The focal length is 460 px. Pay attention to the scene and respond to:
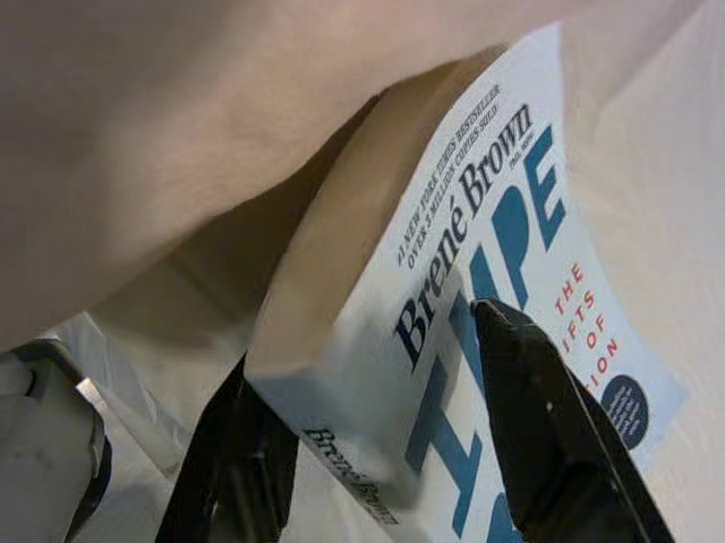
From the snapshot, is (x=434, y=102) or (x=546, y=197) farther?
(x=546, y=197)

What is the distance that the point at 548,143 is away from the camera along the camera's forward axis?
0.136 m

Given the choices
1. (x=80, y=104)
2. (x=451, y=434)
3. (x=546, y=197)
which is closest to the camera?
(x=80, y=104)

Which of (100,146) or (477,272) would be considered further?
(477,272)

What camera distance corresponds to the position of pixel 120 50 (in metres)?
0.071

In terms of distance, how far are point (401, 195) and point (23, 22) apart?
6.4 cm

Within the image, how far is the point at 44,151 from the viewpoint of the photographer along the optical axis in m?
0.073

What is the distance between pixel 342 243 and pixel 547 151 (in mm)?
89

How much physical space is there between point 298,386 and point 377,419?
1.7 cm

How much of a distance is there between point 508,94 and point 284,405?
0.272ft

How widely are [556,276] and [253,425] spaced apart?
11.1cm

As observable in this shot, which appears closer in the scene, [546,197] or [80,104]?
[80,104]

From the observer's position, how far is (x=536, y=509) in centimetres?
7.3

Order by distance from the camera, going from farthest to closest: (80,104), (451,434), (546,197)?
(546,197), (451,434), (80,104)

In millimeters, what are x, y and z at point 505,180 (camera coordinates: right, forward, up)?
(35, 117, 23)

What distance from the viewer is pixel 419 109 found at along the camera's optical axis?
0.087 m

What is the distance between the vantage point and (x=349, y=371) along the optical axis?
0.231 ft

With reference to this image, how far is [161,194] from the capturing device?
0.074 meters

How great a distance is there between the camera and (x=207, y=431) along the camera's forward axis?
0.228 ft

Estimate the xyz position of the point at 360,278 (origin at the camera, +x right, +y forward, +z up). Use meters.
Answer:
(-0.001, 0.071, -0.001)

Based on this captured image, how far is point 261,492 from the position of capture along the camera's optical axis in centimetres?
6.9

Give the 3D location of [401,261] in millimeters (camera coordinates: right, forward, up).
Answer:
(6, 81, 2)
